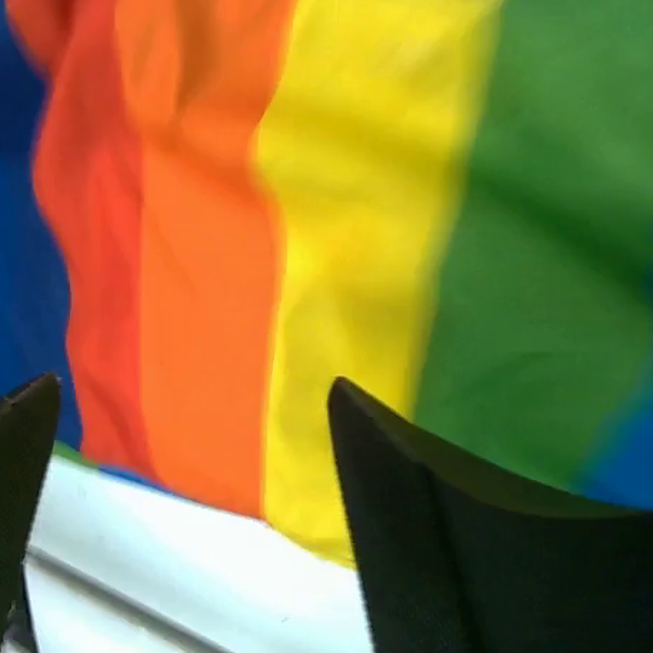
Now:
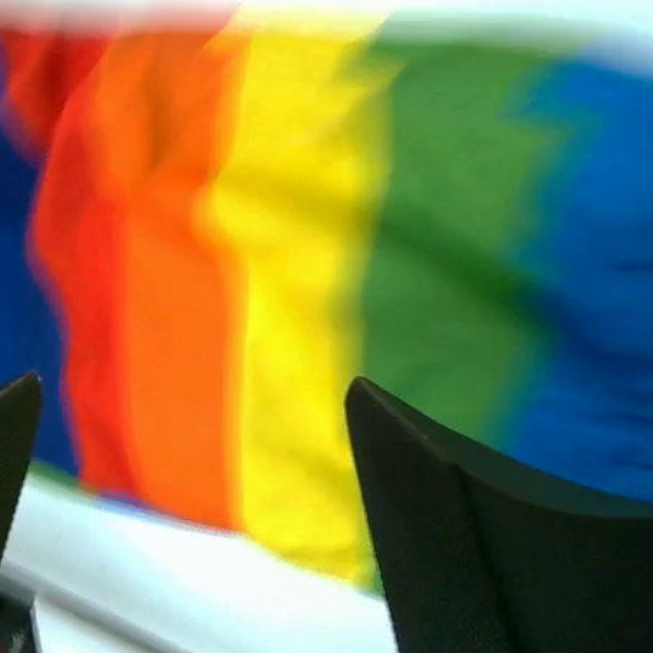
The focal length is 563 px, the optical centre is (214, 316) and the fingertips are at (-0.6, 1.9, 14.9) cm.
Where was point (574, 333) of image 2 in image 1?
out of view
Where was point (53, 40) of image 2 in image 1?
out of view
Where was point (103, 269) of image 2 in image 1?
[118, 220]
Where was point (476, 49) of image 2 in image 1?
out of view
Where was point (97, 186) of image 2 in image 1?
[114, 121]
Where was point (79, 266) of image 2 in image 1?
[87, 215]
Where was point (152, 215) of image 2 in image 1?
[181, 157]
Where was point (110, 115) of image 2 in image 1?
[132, 35]
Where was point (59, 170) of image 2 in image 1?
[67, 100]
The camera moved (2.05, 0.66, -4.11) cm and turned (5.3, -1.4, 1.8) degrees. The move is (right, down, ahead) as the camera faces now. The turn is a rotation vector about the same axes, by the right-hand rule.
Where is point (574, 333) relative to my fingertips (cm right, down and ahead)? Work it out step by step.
Match in image 1: out of view, so can't triangulate
Depth ≈ 19.4 cm
Right of the camera ≈ 12.6 cm
Down from the camera ≈ 0.6 cm
From the fingertips = (right, down, depth) − fingertips = (12.6, 0.6, 19.4) − (-0.6, 1.9, 14.9) = (13.2, -1.3, 4.5) cm
Would the fingertips close on that exact spot? no
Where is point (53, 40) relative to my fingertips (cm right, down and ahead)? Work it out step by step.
Match in image 1: out of view, so can't triangulate
Depth ≈ 26.7 cm
Right of the camera = (x − centre x) × depth / focal length = (53 − 214) × 26.7 / 563 = -7.6 cm
Down from the camera = (y − centre y) × depth / focal length = (40 − 316) × 26.7 / 563 = -13.1 cm
From the fingertips = (right, down, depth) − fingertips = (-7.6, -13.1, 26.7) − (-0.6, 1.9, 14.9) = (-7.0, -15.0, 11.8) cm
Would the fingertips close on that exact spot? no
